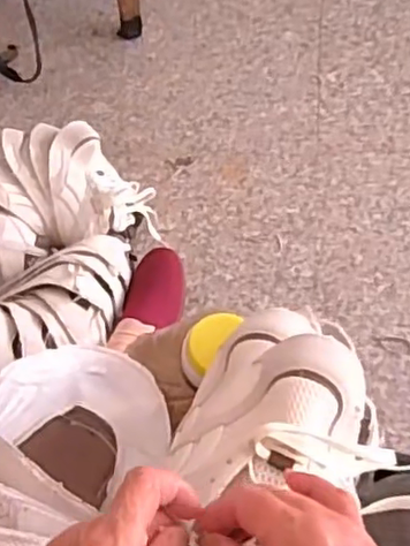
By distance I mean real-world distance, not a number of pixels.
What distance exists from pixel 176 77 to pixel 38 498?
0.979m

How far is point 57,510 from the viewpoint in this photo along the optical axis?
0.422m

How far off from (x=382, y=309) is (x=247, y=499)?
0.733 metres

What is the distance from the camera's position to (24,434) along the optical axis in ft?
1.729

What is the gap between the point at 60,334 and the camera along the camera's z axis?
86.2 centimetres

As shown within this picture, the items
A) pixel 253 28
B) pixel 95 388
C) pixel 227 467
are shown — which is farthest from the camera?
pixel 253 28

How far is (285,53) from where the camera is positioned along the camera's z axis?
1.313 metres

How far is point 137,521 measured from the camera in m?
0.314

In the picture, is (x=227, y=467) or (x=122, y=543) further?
(x=227, y=467)

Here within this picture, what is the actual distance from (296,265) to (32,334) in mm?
420

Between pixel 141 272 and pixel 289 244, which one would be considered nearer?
pixel 141 272

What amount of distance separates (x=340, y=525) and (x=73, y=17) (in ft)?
4.018

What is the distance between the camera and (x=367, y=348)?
1.001 m

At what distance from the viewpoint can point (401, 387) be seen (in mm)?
973

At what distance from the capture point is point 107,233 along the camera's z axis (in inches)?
38.45

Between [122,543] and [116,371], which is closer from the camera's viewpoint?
[122,543]

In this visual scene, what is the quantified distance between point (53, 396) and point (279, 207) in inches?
25.53

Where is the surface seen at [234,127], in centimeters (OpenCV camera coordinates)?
(4.8, -24.9, 121.1)

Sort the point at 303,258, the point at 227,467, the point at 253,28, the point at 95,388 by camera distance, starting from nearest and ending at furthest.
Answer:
1. the point at 227,467
2. the point at 95,388
3. the point at 303,258
4. the point at 253,28

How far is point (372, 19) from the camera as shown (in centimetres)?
136.2

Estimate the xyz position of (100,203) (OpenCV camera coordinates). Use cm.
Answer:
(-14.6, -9.7, 96.6)

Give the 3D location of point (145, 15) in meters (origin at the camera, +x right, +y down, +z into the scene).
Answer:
(-0.115, -0.492, 1.336)

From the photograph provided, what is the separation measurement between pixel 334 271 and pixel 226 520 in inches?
29.44
